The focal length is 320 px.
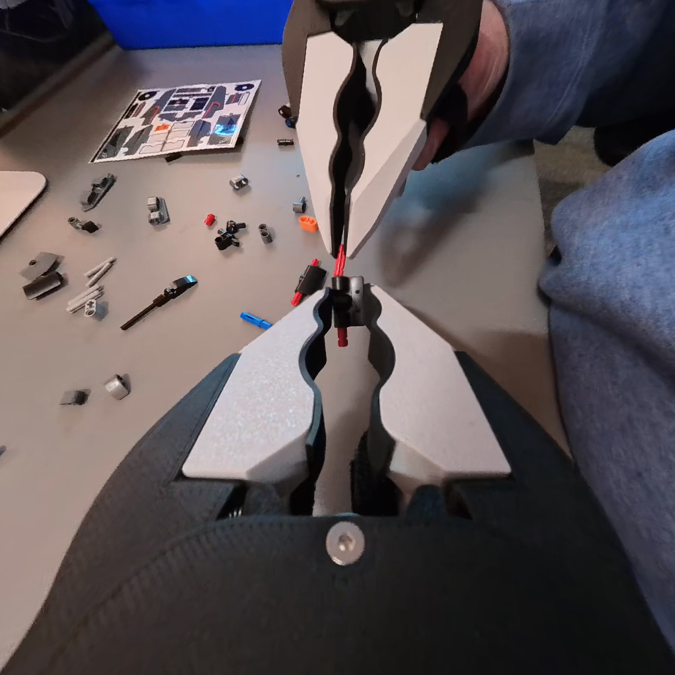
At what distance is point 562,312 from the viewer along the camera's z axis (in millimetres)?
176

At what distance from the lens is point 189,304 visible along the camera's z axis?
0.232 metres

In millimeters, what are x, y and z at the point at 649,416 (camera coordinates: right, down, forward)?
(127, 32, 126)

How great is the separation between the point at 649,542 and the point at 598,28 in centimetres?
27.5

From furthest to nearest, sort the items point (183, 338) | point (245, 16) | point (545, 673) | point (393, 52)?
point (245, 16) → point (183, 338) → point (393, 52) → point (545, 673)

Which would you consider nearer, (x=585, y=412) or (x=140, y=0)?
(x=585, y=412)

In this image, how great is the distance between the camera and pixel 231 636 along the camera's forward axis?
0.141ft

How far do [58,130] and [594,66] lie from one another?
1.733 ft

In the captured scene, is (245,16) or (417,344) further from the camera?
(245,16)

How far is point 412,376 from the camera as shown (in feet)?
0.281

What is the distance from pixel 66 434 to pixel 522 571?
24.1 cm

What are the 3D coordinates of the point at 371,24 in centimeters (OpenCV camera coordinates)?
(1.6, -14.7, 14.1)

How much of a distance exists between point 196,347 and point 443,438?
0.615ft

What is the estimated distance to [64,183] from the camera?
1.044ft

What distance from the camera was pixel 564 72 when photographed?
18.9 centimetres

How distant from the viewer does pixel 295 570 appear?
48 millimetres

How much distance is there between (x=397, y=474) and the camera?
7.2 centimetres

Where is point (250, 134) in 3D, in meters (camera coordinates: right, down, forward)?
(-0.091, -0.215, 0.327)

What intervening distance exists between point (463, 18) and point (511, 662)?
0.190 meters

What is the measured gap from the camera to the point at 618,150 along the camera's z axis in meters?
0.251

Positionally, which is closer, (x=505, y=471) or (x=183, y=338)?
(x=505, y=471)

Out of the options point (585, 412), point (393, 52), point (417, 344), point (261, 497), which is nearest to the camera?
point (261, 497)

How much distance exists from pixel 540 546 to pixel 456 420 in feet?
0.086
